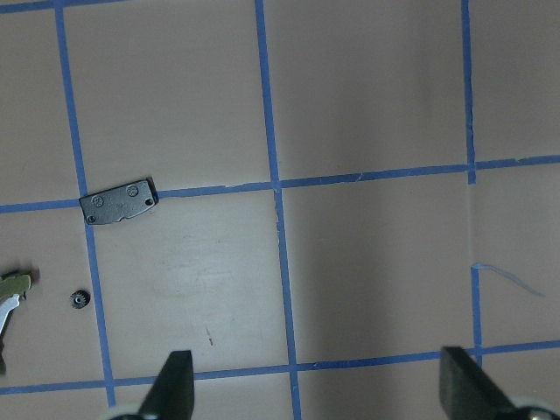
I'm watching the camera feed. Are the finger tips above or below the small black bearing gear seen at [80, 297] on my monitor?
below

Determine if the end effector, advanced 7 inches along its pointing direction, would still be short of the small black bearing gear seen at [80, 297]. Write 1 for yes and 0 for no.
1

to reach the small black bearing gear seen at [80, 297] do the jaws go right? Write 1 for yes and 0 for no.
0

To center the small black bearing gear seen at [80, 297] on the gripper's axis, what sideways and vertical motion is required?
left 10.6 inches, down 3.6 inches

